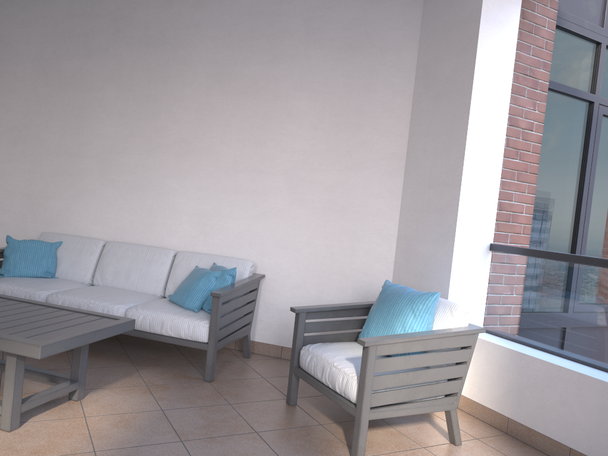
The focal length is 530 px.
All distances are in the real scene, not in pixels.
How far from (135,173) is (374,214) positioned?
82.8 inches

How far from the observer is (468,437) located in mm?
3012

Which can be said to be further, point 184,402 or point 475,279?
point 475,279

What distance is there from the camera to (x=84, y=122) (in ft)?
15.4

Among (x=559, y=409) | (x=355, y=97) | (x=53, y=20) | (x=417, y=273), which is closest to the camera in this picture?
(x=559, y=409)

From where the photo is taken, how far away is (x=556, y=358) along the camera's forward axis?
302 centimetres

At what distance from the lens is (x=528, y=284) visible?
330cm

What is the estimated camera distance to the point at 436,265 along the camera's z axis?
3533mm

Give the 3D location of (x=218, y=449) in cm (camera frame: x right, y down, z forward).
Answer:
(-41, 107, 254)

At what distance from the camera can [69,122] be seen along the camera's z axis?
475 cm

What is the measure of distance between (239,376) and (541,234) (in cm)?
264

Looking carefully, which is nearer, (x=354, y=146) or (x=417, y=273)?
(x=417, y=273)

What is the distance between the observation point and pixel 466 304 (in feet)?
11.5

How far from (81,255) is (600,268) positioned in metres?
3.81

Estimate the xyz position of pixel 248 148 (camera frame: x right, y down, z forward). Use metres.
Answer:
(-0.45, -0.65, 4.26)

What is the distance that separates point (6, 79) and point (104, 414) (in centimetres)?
365

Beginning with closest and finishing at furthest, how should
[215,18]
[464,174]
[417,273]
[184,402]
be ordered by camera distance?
[184,402]
[464,174]
[417,273]
[215,18]

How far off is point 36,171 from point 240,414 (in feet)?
10.6

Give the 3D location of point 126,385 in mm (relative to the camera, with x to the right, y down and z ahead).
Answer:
(-1097, 972, 3258)

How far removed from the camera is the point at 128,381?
3322 mm

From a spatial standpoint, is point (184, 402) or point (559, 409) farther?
point (184, 402)

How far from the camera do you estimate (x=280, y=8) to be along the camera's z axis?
13.7ft

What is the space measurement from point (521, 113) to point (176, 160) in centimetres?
271
